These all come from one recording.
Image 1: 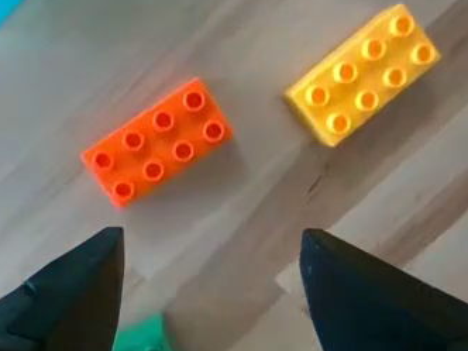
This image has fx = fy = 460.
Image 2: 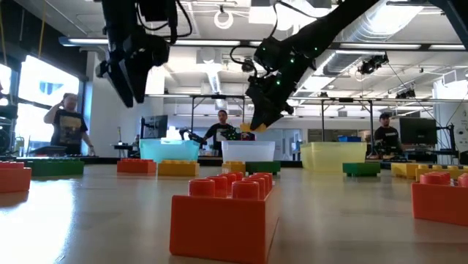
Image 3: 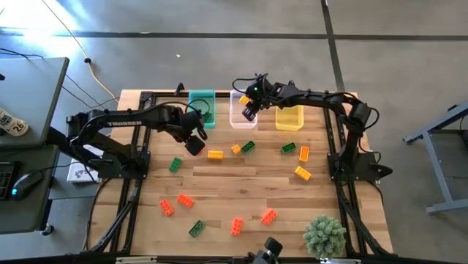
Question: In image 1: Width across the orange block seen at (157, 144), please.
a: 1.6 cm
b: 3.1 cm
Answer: b

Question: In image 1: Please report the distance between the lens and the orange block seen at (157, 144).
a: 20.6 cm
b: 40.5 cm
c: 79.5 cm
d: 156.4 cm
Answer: a

